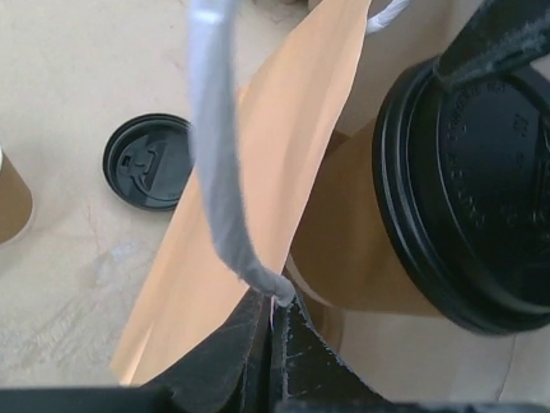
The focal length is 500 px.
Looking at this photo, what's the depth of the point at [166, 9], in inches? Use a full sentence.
Seen from the camera, the point at [166, 9] lies at a depth of 20.7 in.
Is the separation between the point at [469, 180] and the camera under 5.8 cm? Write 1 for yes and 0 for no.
0
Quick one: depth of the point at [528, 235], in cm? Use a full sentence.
Looking through the camera, the point at [528, 235] is about 13.5 cm away.
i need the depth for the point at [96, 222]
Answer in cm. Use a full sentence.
Looking through the camera, the point at [96, 222] is about 43.3 cm away.
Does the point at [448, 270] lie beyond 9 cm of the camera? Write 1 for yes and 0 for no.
1
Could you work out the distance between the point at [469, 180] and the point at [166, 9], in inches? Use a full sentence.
The point at [166, 9] lies at a distance from the point at [469, 180] of about 18.6 in.
